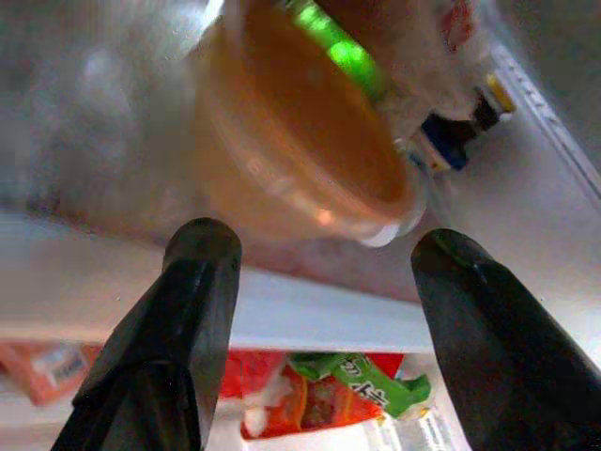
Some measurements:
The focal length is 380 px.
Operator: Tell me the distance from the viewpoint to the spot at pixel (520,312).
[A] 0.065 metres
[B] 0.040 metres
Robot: [A]
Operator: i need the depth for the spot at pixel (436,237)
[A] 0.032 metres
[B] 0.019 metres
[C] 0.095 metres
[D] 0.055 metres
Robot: [C]
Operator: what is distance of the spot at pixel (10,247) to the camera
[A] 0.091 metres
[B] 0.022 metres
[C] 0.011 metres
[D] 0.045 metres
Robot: [A]
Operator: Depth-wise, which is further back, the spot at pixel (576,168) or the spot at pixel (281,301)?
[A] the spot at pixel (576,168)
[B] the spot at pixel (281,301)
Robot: [A]
